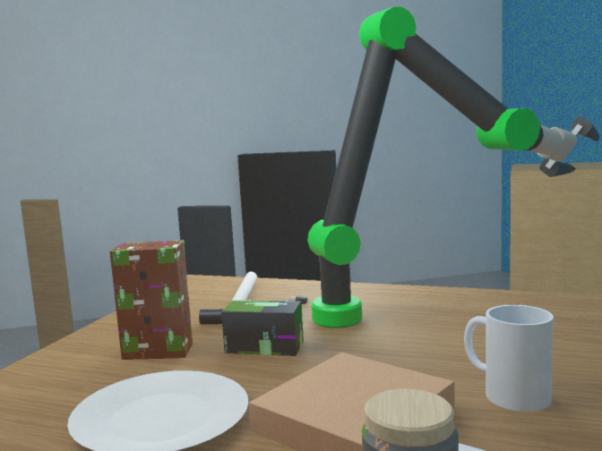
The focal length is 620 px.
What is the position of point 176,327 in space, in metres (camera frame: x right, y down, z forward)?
(-0.190, 0.157, 0.934)

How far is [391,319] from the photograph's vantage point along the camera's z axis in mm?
1075

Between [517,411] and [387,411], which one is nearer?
[387,411]

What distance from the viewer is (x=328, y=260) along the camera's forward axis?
104.4 cm

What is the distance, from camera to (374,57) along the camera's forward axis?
1.02 metres

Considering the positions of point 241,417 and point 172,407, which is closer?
point 241,417

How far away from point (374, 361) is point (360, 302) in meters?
0.27

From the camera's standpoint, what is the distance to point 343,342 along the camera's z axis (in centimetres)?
98.1

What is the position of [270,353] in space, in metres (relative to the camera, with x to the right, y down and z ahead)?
(-0.046, 0.195, 0.939)

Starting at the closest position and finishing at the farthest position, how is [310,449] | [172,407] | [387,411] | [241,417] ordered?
[387,411]
[310,449]
[241,417]
[172,407]

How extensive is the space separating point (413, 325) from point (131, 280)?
0.47 metres

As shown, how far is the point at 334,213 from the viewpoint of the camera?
3.396ft

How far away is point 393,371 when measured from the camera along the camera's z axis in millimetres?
776

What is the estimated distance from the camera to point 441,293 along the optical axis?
1.22 metres

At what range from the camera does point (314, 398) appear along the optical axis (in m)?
0.71

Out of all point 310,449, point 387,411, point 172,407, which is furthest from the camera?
point 172,407

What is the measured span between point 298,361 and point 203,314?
0.24 metres

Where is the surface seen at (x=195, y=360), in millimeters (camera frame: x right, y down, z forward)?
(-161, 206, 933)

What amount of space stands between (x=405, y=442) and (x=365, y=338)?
0.57 m

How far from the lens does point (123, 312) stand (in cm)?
93.1

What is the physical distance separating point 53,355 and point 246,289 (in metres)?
0.39

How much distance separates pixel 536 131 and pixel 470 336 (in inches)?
15.34
